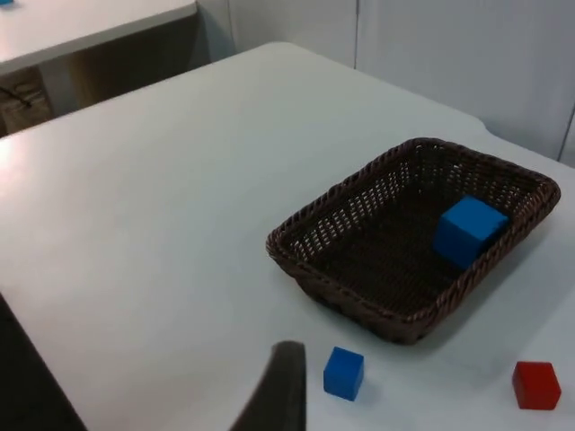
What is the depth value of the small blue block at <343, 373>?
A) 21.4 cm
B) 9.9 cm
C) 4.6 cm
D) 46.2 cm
D
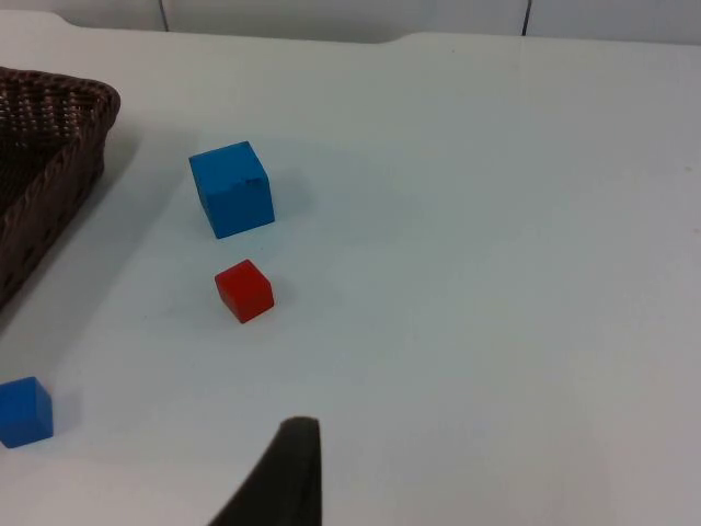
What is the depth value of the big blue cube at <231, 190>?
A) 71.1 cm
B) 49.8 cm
B
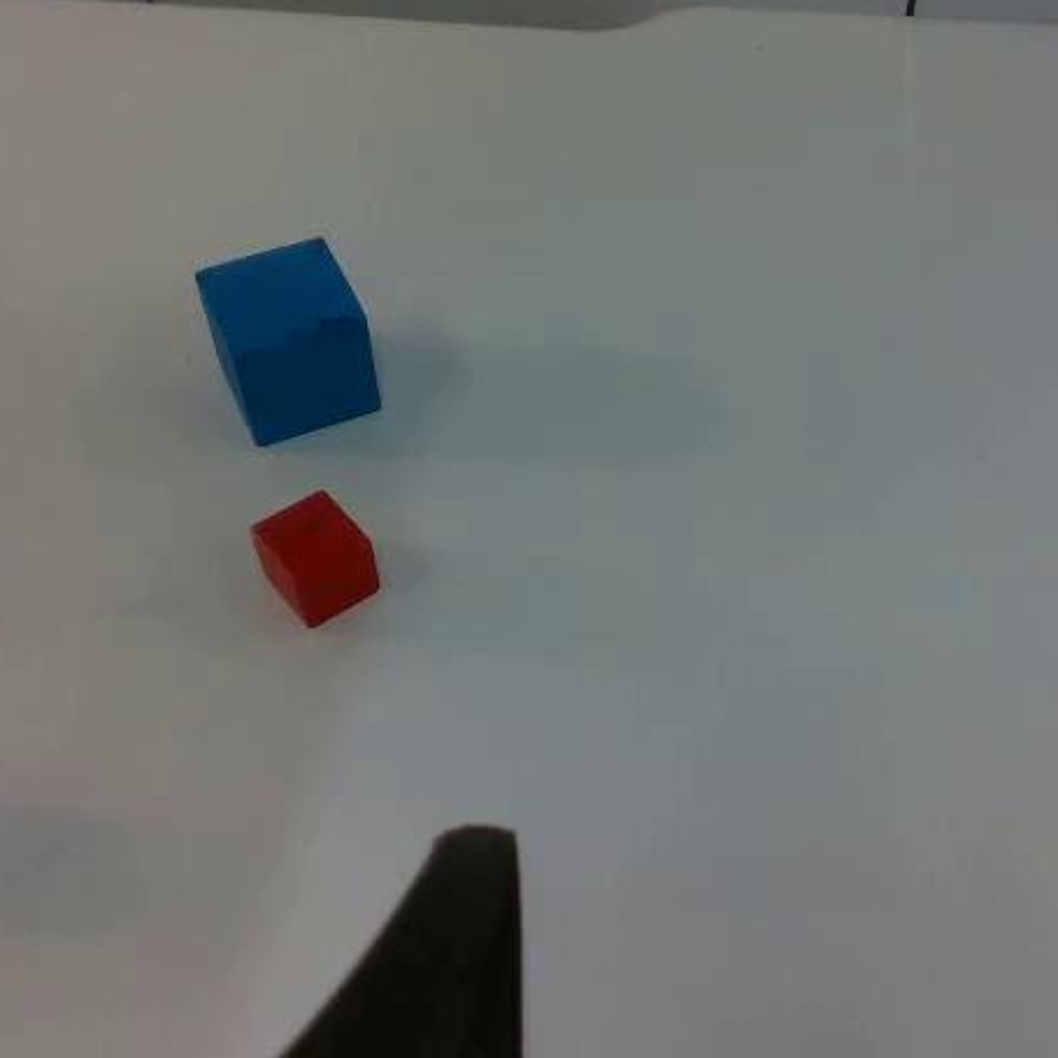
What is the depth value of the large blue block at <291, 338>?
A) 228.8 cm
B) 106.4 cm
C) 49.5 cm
C
